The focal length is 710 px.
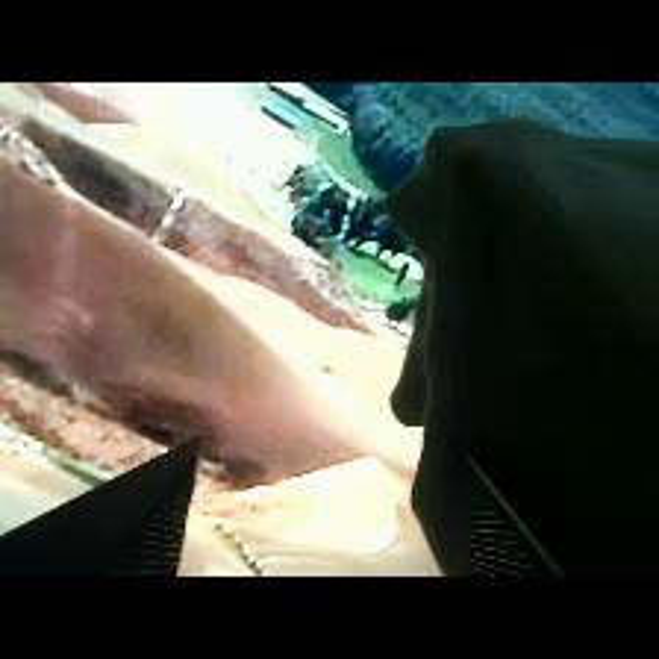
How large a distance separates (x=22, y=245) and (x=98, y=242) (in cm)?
2.4

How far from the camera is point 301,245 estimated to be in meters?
0.254

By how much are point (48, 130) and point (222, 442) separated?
120mm

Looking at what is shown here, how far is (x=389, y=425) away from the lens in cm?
26.4

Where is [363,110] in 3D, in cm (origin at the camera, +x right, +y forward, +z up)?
(2.0, 25.3, 8.3)

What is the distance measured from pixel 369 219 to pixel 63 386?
122 mm

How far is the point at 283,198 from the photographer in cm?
25.2

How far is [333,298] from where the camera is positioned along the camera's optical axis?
257mm

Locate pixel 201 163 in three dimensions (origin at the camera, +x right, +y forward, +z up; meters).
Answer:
(-0.037, 0.246, 0.062)

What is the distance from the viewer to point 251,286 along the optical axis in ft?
0.824

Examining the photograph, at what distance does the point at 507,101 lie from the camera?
25.8 cm

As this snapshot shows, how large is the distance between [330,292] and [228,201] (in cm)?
4.9

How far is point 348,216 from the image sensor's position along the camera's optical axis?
256mm

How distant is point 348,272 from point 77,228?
0.095 metres

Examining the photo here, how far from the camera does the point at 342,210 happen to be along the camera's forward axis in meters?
0.255

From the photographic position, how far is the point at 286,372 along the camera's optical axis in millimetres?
255

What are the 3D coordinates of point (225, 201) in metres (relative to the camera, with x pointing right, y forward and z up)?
(-0.029, 0.248, 0.049)
